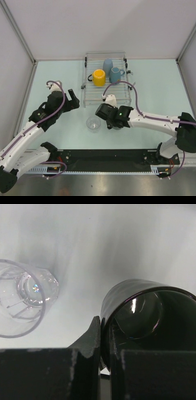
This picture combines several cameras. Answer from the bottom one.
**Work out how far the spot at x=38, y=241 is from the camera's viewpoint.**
23.9 centimetres

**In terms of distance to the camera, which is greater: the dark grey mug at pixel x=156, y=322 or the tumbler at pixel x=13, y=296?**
the tumbler

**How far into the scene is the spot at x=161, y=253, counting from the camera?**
23.5 centimetres

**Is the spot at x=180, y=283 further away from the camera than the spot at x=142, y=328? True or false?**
true

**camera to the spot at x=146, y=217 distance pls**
22.5 centimetres

